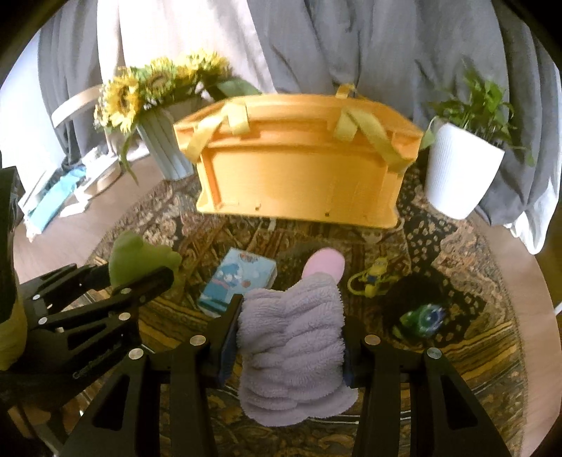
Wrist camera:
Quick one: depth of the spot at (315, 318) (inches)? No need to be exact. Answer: The z-distance from the camera to the spot at (315, 318) is 3 in.
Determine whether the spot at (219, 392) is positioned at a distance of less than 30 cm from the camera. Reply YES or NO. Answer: YES
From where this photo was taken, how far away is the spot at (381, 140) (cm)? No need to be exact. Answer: In camera coordinates, the spot at (381, 140) has a depth of 17 cm.
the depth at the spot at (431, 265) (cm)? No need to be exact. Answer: The range from the camera to the spot at (431, 265) is 23 cm.
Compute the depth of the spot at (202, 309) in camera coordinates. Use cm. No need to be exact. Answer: The range from the camera to the spot at (202, 309) is 19 cm.
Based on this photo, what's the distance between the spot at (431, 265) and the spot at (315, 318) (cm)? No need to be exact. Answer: The distance separating the spot at (431, 265) and the spot at (315, 318) is roughly 23 cm.
